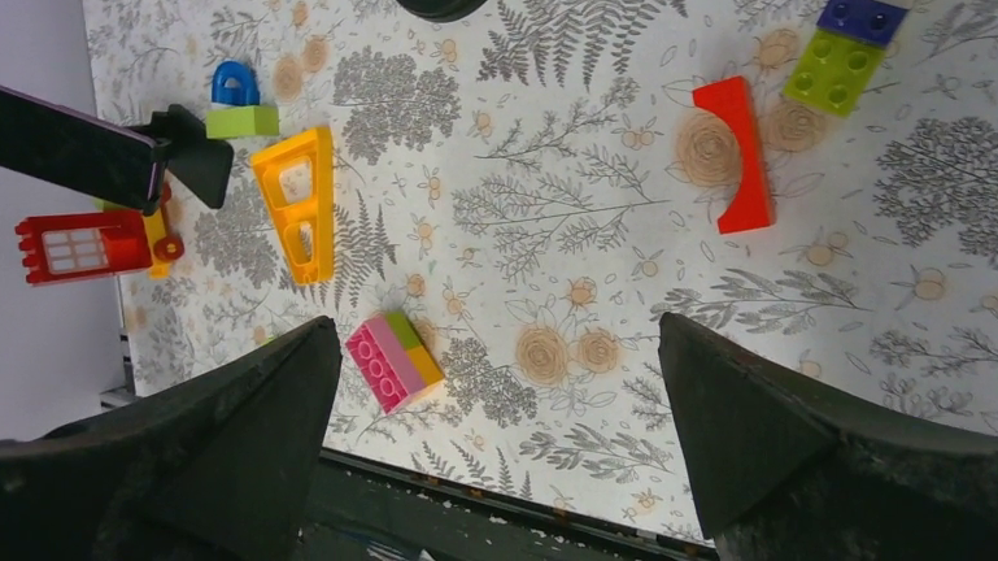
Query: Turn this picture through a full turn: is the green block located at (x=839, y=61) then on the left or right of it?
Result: Right
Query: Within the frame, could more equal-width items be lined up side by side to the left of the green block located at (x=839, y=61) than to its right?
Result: Yes
